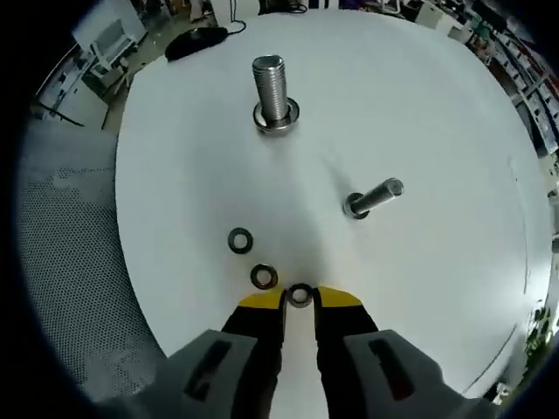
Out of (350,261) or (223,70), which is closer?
(350,261)

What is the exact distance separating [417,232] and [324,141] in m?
0.110

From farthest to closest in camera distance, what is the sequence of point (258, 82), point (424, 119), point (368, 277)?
point (424, 119), point (368, 277), point (258, 82)

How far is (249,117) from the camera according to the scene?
0.148m

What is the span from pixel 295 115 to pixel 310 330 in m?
0.166

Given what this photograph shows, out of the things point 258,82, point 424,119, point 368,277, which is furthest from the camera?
point 424,119

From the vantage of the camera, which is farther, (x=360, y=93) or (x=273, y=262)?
(x=360, y=93)

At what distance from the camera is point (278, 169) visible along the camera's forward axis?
5.45 inches

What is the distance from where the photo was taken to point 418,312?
0.381ft

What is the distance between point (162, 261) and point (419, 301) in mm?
231

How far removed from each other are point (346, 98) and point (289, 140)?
7.6 centimetres

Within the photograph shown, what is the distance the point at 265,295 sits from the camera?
94 millimetres

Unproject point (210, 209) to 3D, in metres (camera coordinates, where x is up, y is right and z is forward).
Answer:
(-0.001, -0.064, 0.134)

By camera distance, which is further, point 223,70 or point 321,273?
point 223,70

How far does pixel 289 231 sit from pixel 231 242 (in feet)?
0.146

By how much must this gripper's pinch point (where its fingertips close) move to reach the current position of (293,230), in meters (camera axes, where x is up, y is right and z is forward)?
(0.039, -0.010, 0.003)

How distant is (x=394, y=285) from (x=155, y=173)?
23.7cm

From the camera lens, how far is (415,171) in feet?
0.450

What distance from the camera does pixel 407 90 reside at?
0.155m

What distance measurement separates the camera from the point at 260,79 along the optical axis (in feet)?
0.286

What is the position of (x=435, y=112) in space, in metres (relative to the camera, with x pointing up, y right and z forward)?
(0.118, 0.177, 0.150)

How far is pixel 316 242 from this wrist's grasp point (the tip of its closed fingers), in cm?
3.1

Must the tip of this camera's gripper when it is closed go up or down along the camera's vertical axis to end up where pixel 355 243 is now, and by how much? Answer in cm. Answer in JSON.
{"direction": "up", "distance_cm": 2.8}

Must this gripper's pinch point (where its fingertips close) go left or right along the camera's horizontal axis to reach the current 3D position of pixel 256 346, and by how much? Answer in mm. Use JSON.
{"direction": "left", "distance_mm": 24}

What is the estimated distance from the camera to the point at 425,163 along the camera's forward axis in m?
0.138

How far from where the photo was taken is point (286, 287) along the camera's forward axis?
0.406 ft

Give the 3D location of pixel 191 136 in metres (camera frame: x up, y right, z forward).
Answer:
(0.068, -0.095, 0.146)
